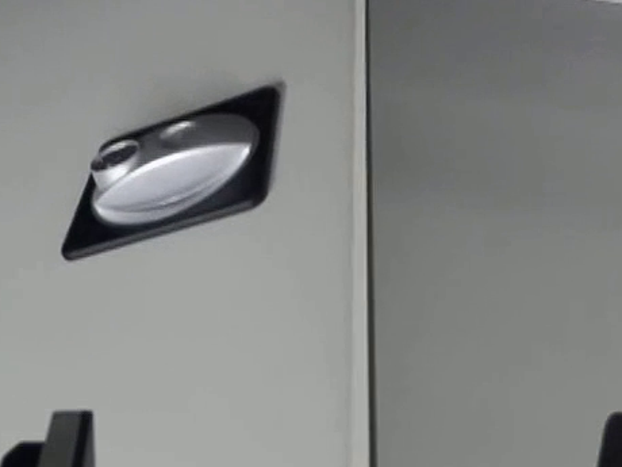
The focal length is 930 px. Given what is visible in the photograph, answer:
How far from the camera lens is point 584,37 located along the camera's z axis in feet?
4.117

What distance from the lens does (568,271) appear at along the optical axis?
84.4cm

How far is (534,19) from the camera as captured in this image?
128.0cm

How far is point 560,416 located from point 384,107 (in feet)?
1.445

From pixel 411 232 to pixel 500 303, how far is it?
0.356 feet

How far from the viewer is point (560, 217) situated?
912 millimetres

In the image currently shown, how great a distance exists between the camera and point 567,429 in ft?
2.241

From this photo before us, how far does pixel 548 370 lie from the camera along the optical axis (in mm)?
732

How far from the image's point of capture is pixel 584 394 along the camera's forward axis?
28.19 inches

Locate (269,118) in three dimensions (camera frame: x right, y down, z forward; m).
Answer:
(-0.017, -0.045, 0.376)

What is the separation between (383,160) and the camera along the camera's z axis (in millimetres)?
944

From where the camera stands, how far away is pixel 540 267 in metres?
0.841

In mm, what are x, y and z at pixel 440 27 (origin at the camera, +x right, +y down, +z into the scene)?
(153, -251, 1221)

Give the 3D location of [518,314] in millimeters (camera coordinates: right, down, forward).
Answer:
(164, 67, 783)
